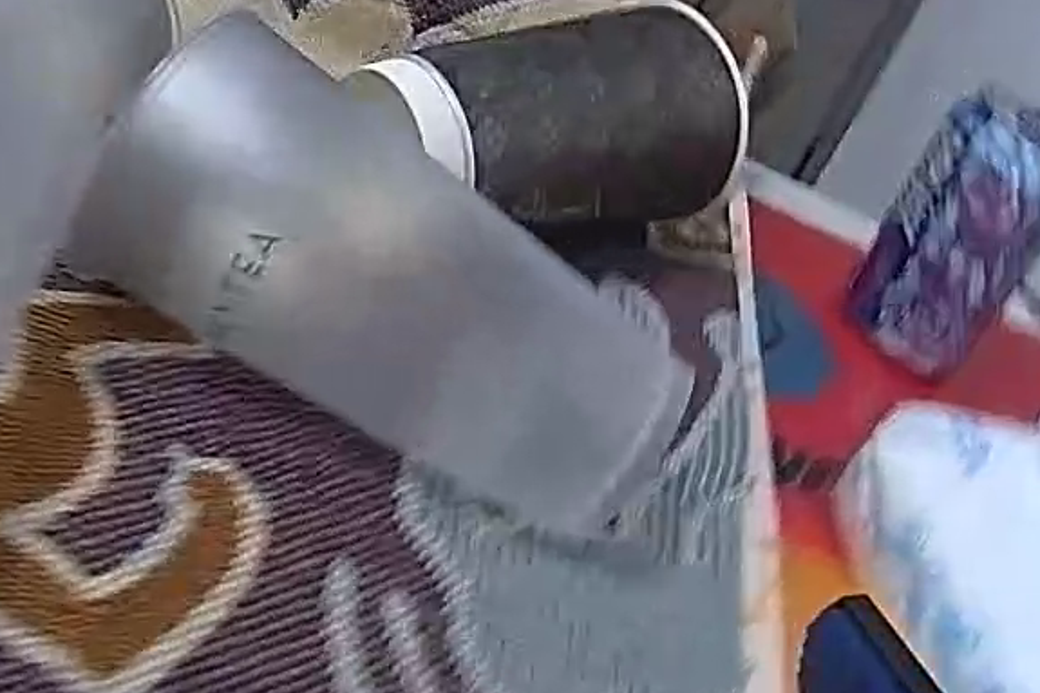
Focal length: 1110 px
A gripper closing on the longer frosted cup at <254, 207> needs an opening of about 0.069 m.
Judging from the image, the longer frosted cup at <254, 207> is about 0.154 m long.
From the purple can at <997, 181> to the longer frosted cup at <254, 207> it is 0.290 m.
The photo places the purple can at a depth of 0.380 m.
